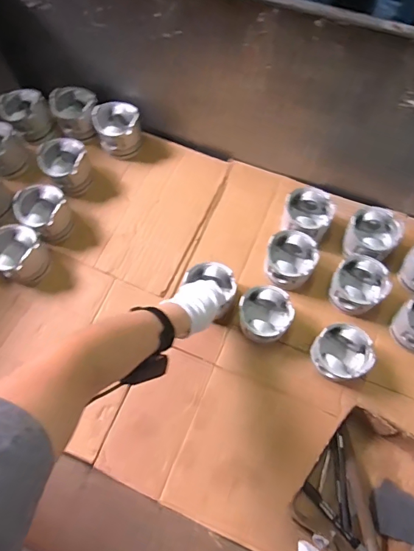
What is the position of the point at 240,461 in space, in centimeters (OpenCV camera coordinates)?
(5.7, 31.6, 69.0)

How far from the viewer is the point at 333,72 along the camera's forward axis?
0.614m

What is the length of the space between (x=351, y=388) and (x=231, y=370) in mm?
222

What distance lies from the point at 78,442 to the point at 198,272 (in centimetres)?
36.2

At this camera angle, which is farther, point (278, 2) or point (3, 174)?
point (3, 174)

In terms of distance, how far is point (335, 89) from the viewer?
0.635 meters

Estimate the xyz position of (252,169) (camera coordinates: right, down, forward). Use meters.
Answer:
(0.103, -0.237, 0.915)

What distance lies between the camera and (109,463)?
702 millimetres

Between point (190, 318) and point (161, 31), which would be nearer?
point (190, 318)

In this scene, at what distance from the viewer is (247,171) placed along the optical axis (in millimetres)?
911

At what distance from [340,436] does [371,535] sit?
0.462 feet

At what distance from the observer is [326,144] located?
75.1cm

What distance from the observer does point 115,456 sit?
0.708 m

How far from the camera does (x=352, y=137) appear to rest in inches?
28.52

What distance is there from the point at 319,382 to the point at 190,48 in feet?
2.049

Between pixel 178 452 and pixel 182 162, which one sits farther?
pixel 182 162

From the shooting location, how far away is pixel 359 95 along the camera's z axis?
0.633 meters

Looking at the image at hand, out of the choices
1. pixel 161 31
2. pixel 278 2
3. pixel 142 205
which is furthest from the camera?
pixel 142 205

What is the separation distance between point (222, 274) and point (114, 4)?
486mm

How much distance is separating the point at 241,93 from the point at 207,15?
5.91 inches

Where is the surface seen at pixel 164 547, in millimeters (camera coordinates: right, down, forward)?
(-52, 329, 493)

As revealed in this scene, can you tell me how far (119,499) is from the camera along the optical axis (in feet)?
1.981

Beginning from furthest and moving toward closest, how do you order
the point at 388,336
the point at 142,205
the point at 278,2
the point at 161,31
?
the point at 142,205
the point at 388,336
the point at 161,31
the point at 278,2
